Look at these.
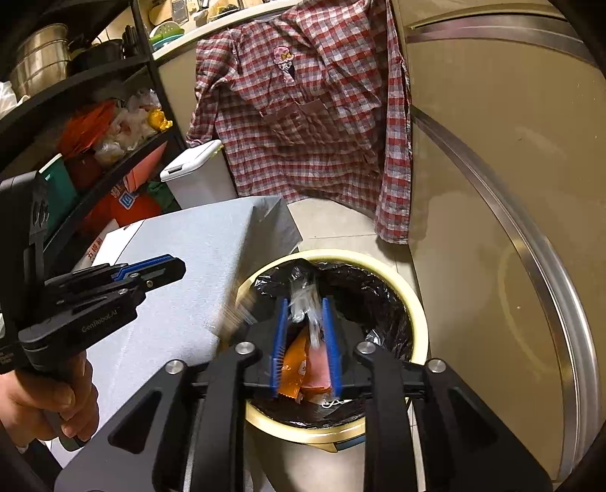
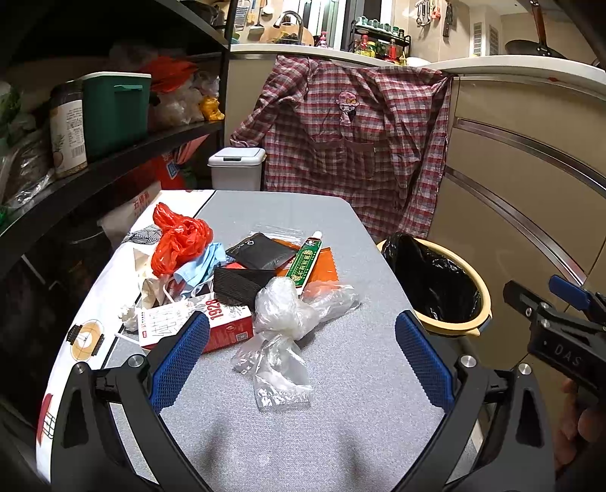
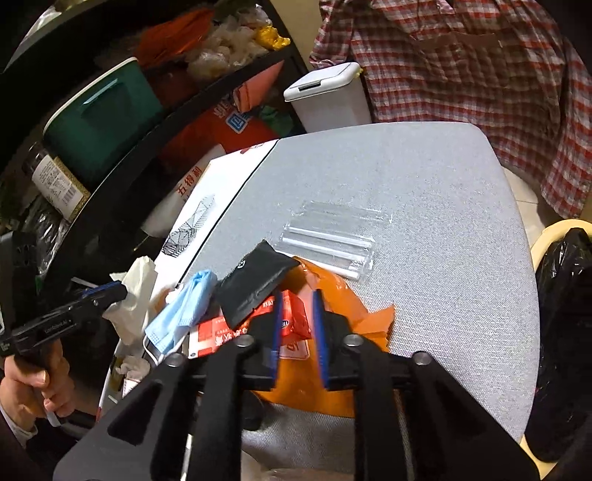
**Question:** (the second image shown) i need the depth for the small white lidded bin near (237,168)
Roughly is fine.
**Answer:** About 0.77 m.

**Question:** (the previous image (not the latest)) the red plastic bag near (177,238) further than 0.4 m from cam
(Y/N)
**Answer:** N.

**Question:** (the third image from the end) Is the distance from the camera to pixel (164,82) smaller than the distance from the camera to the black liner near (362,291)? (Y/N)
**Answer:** N.

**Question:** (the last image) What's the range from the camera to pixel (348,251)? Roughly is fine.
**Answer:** I'd estimate 0.19 m.

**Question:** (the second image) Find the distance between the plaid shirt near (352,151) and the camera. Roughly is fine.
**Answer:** The camera is 0.89 m from the plaid shirt near (352,151).

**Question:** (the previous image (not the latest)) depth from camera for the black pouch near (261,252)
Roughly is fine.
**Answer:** That's 0.31 m.

